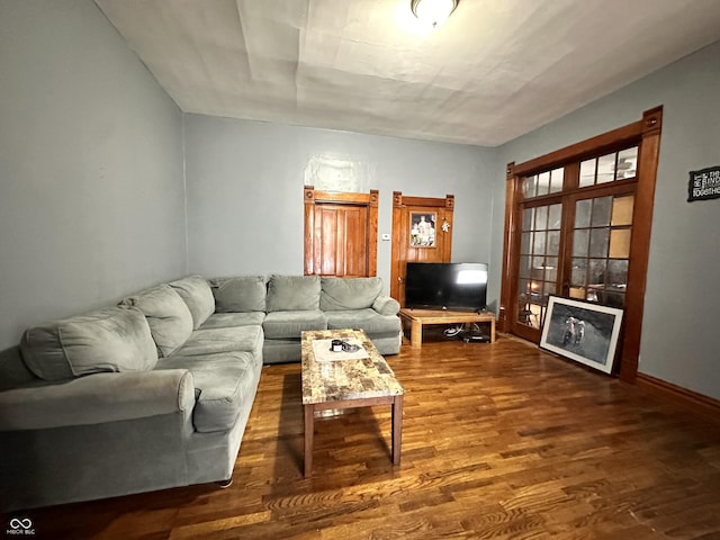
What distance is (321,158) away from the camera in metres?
3.85

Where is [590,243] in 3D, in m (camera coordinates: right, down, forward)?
(2.59, -0.30, 3.18)

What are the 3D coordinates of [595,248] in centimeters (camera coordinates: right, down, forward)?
(260, -24, 312)

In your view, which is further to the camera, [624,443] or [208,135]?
[208,135]

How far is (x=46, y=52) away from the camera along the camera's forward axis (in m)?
1.50

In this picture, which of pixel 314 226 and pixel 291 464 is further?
pixel 314 226

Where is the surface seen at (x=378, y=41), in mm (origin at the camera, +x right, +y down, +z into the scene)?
(138, -1708, 2107)

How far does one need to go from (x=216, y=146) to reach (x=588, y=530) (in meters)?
4.54

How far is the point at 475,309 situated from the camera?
3.91m

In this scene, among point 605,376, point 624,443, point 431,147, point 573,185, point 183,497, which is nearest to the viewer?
point 183,497

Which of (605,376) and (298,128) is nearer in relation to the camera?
(605,376)

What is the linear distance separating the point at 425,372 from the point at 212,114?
391 cm

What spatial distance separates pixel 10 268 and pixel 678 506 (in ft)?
11.1

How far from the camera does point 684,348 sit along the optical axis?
7.50 feet

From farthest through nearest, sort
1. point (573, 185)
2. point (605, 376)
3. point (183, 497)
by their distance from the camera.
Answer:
point (573, 185) > point (605, 376) > point (183, 497)

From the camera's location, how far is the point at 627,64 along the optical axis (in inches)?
92.0

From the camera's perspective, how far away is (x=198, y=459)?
54.7 inches

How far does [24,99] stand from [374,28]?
204cm

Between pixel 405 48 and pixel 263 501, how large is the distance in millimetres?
3057

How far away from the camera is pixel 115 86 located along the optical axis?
2088 mm

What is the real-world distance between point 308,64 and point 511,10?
1.53 metres

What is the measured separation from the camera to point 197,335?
2412 millimetres

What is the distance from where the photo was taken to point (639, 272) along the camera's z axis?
8.54ft
